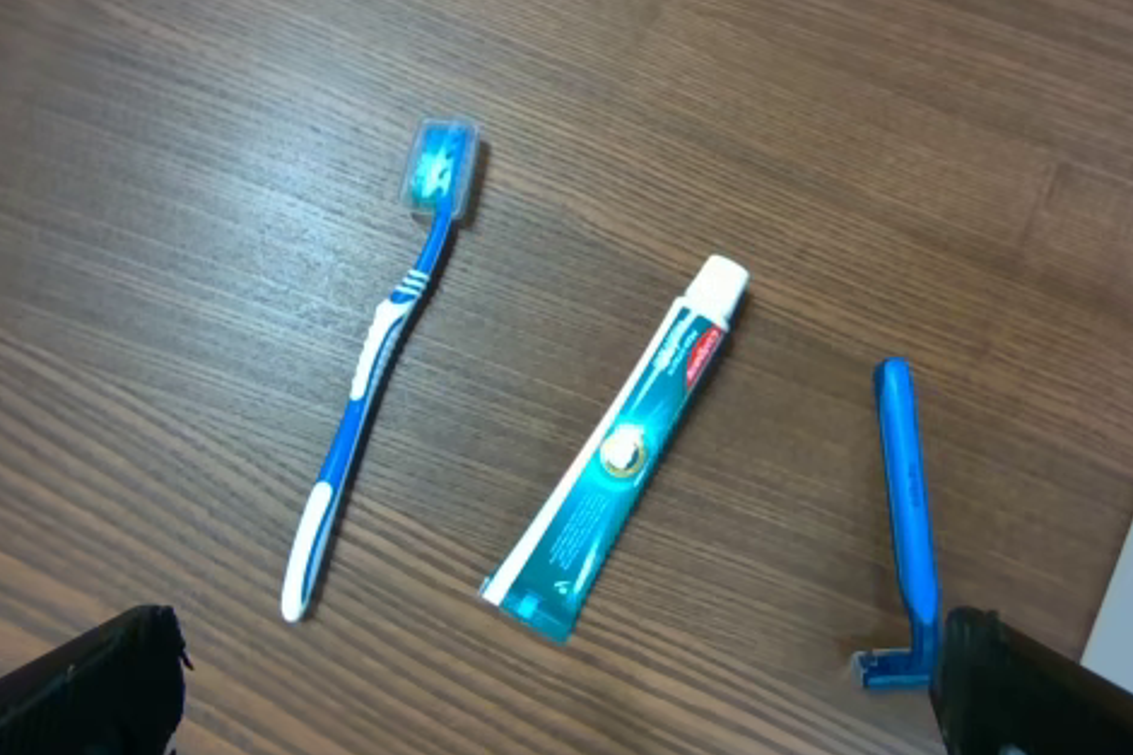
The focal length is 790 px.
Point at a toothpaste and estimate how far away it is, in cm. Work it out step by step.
Pixel: (538, 584)
Opposite edges: (521, 618), (748, 276)
Size in pixels = √((748 − 521)² + (618 − 276)²) = 410 px
Physical size ≈ 14.2 cm
Depth = focal length × physical size / size in pixels = 790 × 14.2 / 410 = 27.4 cm
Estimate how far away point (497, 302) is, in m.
0.288
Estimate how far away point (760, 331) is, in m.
0.287
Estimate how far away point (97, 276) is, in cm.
28.7
